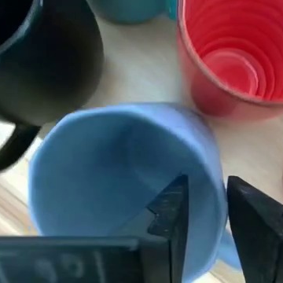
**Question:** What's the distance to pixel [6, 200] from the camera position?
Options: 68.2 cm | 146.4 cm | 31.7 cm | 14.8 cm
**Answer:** 31.7 cm

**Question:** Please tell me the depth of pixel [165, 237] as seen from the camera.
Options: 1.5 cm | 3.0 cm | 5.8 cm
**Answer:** 5.8 cm

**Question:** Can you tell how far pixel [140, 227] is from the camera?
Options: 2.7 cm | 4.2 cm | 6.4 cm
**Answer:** 6.4 cm

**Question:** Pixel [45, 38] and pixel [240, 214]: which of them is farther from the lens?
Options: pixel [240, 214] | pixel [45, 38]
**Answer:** pixel [45, 38]

